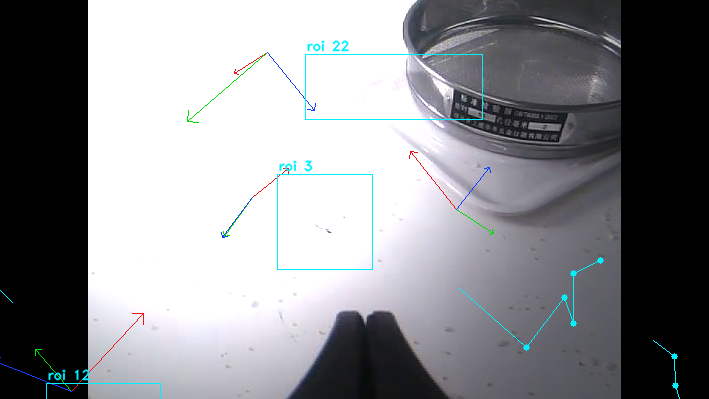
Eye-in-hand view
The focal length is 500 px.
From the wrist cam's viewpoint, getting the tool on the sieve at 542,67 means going up.
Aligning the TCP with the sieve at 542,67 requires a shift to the right.
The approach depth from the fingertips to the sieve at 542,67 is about 34.5cm.
